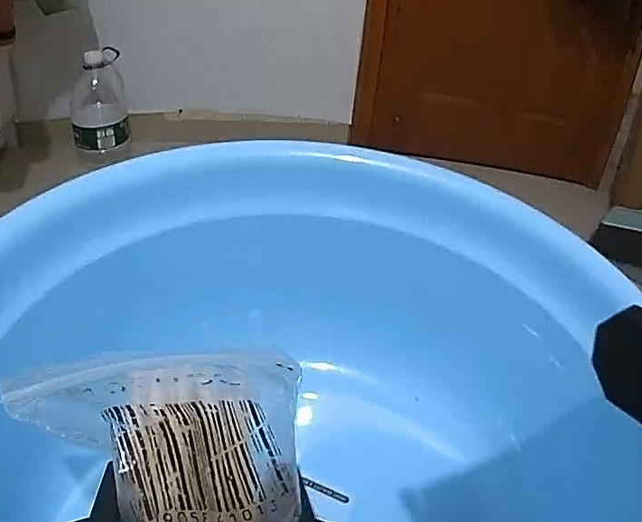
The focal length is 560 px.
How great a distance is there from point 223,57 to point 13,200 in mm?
684

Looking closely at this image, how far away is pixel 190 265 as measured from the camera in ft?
0.714

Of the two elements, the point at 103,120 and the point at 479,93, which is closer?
the point at 103,120

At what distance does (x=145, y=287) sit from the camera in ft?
0.679

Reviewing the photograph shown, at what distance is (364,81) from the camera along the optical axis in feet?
4.953

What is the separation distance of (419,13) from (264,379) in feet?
4.866

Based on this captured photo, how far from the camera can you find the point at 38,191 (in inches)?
51.25

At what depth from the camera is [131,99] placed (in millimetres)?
1481

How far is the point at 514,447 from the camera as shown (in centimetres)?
20.9

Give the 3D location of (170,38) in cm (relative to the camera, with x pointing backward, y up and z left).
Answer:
(-138.8, 61.6, 37.9)

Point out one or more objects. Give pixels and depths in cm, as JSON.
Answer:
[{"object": "blue basin", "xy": [386, 284], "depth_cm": 23.6}]

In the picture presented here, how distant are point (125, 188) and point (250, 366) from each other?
0.106m

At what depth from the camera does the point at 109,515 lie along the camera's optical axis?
83 mm

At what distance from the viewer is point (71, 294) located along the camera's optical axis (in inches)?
7.22

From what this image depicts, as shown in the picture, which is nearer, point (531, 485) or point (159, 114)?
point (531, 485)

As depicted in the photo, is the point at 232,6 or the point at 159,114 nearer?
the point at 232,6

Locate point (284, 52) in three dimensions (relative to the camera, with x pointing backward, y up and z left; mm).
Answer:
(-1456, 574, 78)

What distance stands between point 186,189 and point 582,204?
1.714 m
